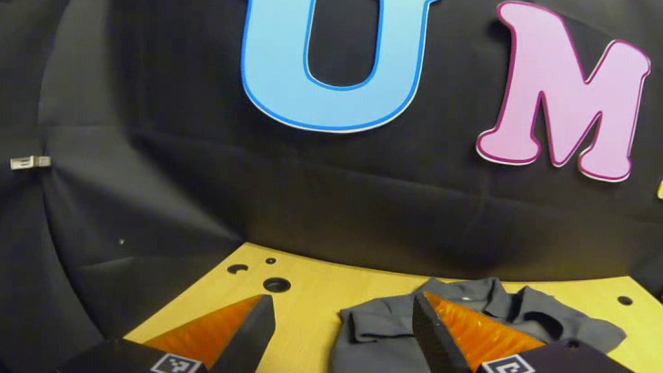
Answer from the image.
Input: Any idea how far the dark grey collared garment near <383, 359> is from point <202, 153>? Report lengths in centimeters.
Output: I get 52.4 cm.
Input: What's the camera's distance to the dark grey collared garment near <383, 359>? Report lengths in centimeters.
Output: Depth: 36.2 cm.
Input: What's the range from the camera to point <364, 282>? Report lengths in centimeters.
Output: Close to 57.9 cm.
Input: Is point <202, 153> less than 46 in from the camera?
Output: Yes.
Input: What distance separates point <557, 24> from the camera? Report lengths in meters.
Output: I'd estimate 0.295 m.
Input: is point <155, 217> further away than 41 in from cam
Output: No.
